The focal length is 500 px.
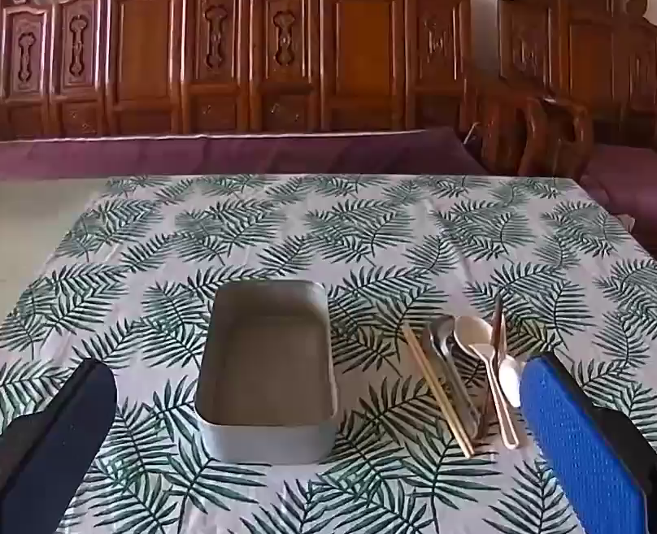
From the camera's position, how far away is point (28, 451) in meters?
0.075

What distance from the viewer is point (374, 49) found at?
1447 millimetres

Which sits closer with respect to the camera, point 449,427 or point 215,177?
point 449,427

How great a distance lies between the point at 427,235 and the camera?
762 millimetres

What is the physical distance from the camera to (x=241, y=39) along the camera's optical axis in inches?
56.03

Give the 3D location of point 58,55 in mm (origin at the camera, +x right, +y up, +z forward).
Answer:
(-918, 698, 1407)

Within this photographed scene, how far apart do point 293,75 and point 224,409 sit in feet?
4.061

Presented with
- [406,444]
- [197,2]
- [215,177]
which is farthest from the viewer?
[197,2]

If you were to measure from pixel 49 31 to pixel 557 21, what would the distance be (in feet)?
5.709

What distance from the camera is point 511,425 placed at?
44.6cm

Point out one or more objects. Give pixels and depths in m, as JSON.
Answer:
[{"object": "metal spoon", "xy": [448, 358], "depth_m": 0.531}, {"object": "dark brown stick", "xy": [497, 329], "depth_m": 0.542}, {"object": "carved wooden sofa", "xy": [197, 47], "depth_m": 1.426}, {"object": "empty grey rectangular metal tray", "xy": [267, 382], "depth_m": 0.499}]

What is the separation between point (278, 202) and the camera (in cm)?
83.9

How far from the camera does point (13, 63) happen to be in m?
1.404

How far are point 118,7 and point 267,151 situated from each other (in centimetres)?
73.1

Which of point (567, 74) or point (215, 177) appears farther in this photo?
point (567, 74)

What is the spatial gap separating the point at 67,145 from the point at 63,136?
138 mm

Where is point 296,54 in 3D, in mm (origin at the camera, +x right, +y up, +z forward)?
(-98, 653, 1446)

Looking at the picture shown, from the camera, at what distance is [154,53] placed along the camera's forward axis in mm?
1425
